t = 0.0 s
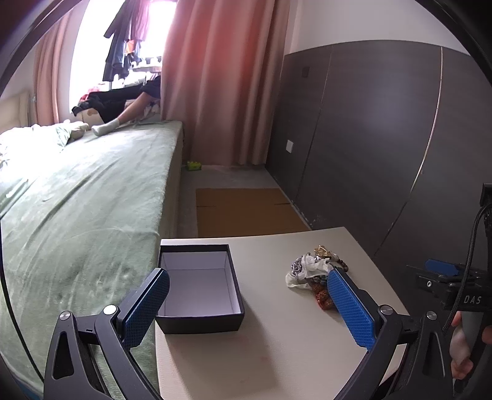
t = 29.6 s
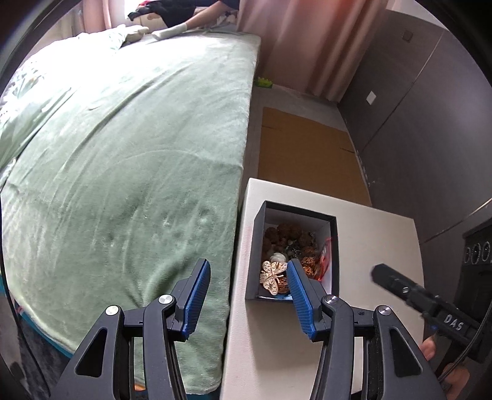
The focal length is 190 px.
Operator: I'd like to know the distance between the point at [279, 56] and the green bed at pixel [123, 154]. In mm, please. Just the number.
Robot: 1361
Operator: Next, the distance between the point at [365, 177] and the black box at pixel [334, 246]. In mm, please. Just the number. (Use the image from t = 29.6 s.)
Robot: 1030
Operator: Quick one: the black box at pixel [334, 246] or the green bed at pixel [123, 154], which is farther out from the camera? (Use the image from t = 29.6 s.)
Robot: green bed
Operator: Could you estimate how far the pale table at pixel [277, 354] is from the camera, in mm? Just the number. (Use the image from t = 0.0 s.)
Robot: 194
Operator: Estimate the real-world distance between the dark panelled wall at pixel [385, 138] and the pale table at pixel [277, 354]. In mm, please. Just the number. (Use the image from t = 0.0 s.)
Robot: 808
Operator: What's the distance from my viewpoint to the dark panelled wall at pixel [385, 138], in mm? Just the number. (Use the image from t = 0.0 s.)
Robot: 577
